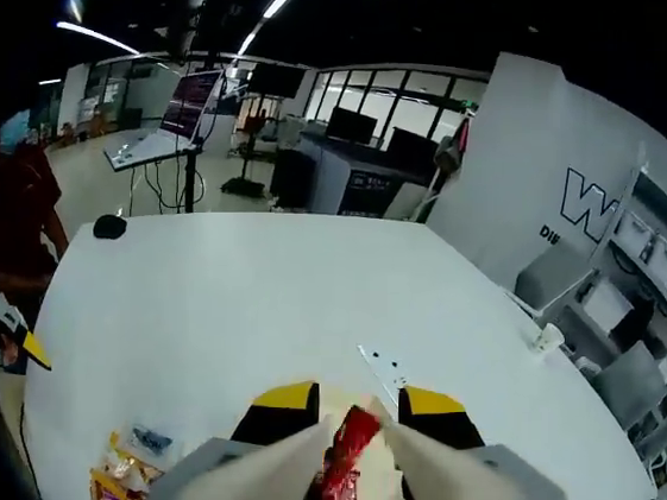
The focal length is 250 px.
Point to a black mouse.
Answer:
[109, 226]

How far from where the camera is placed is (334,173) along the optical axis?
217.8 cm

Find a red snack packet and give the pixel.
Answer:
[344,474]

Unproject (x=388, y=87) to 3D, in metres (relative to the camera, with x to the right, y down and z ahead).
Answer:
(0.894, -2.953, 3.723)

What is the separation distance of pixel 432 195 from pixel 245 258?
238.4 centimetres

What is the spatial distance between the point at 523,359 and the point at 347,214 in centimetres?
192.0

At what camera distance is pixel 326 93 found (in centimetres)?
485.9

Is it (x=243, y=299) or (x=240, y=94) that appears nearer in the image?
(x=243, y=299)

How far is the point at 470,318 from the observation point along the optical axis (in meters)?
0.506

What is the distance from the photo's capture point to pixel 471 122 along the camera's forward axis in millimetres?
2050

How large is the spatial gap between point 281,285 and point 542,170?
242.0 centimetres

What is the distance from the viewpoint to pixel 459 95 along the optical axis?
2702 mm

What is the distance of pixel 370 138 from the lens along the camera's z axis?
107.19 inches

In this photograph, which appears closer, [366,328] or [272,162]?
[366,328]

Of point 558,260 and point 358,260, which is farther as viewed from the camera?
point 558,260

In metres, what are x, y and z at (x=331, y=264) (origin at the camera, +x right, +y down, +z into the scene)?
(-0.005, 0.030, 0.534)

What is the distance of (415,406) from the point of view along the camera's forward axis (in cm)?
8.0

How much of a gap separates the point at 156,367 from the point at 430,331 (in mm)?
459

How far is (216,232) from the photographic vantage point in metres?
0.514
